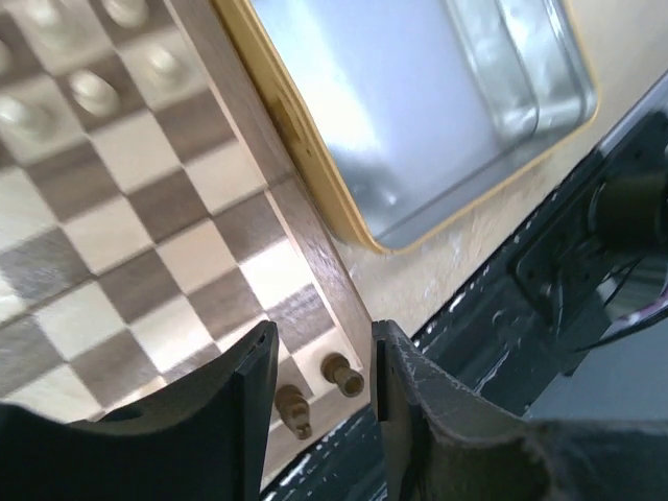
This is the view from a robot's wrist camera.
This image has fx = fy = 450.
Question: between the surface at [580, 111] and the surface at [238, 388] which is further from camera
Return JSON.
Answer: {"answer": "surface at [580, 111]"}

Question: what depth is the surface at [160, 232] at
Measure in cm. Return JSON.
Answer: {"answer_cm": 22.6}

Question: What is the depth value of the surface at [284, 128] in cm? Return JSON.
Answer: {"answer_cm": 24.9}

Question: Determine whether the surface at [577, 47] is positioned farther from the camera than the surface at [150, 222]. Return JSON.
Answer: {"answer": true}

